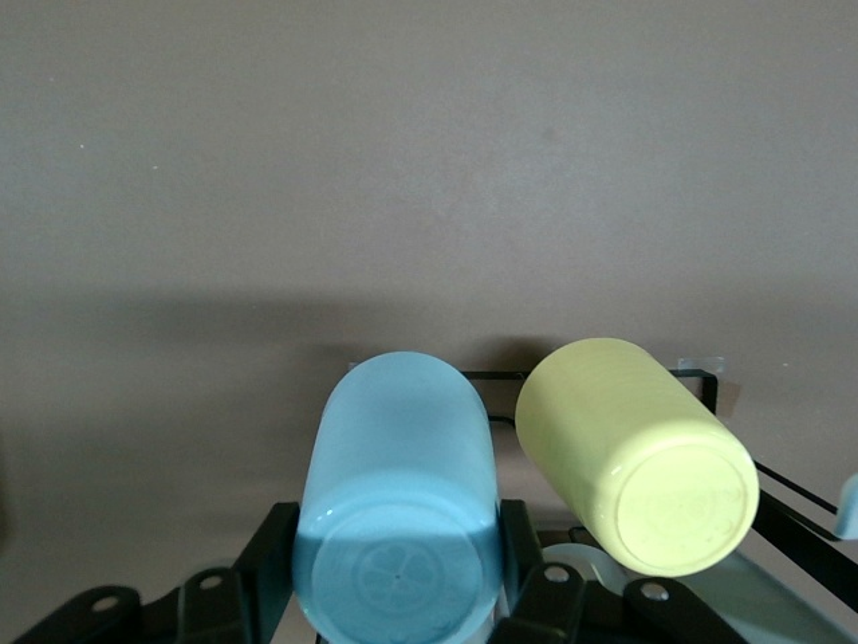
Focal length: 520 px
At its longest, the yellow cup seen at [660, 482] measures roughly 10.1 centimetres.
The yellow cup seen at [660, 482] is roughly 6.0 centimetres across.
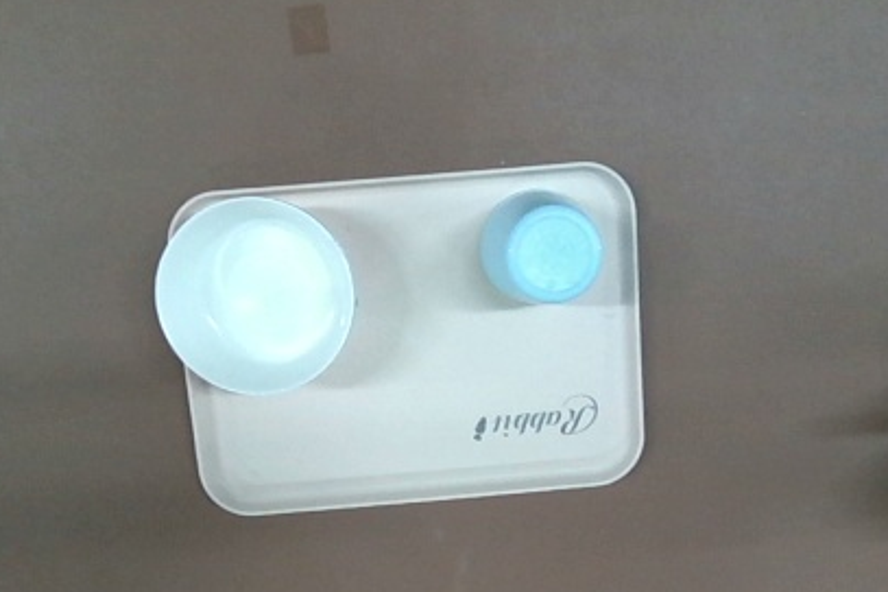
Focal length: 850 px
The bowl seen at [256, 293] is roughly 12.0 centimetres across.
